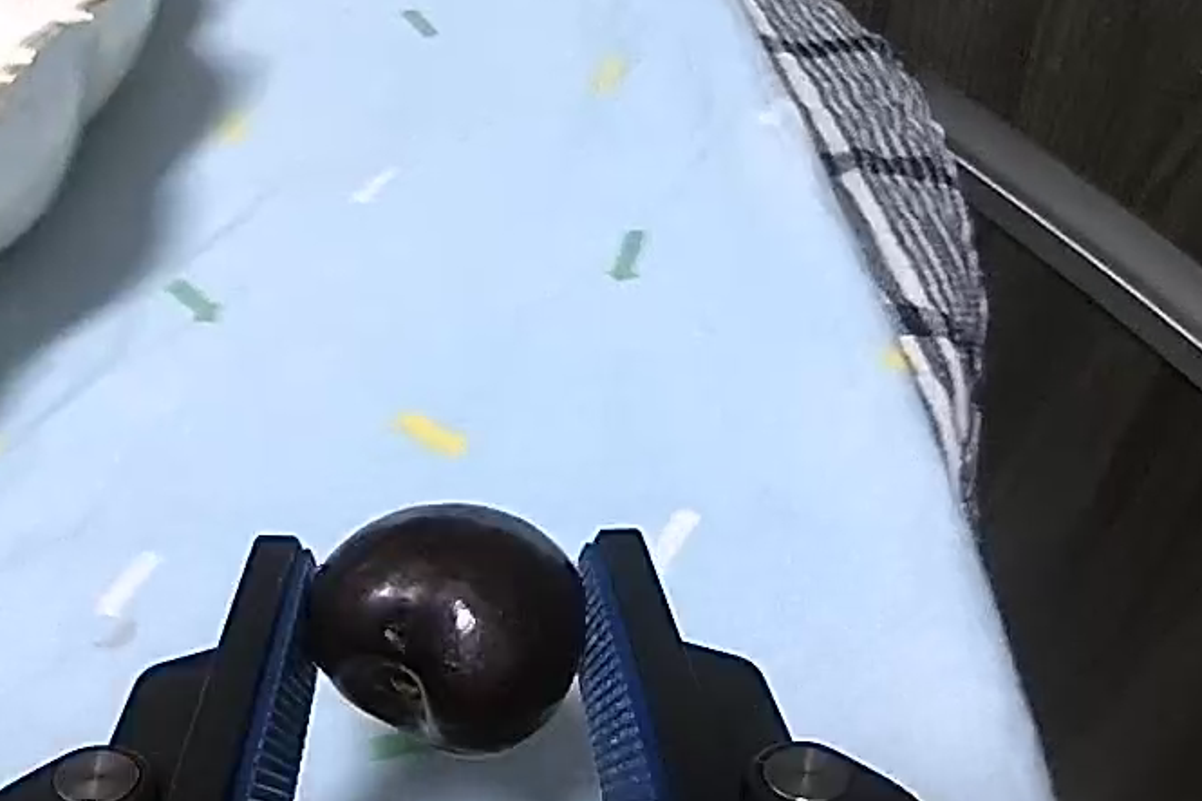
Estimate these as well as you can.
The dark purple plum remains still. In the picture, must the pale blue cloth near (450, 190) travel down or up to get to it?
down

What is the depth of the pale blue cloth near (450, 190) relative to the dark purple plum, as seen from the camera: farther or closer?
farther

If the fingers spread to 1 cm, is the dark purple plum too wide for them?
yes

